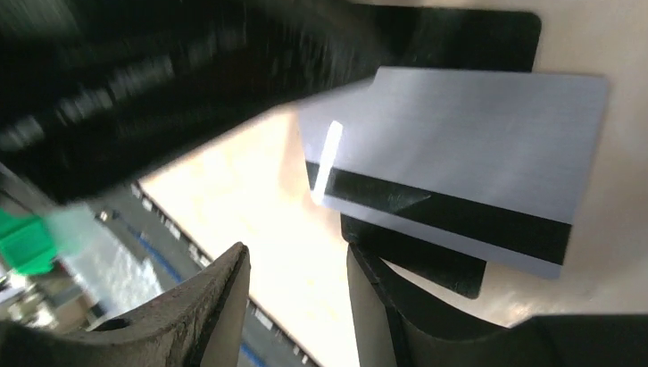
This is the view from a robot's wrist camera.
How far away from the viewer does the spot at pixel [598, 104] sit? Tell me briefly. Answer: 7.9 cm, roughly.
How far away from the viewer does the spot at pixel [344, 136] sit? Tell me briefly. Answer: 12.6 cm, roughly.
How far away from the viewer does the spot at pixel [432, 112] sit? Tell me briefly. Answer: 10.2 cm, roughly.
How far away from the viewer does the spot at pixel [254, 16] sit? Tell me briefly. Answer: 6.6 cm, roughly.
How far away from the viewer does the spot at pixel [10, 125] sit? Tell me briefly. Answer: 6.0 cm, roughly.
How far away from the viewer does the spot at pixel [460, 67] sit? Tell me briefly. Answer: 9.2 cm, roughly.
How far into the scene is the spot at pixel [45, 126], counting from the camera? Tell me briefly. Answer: 6.4 cm or so.
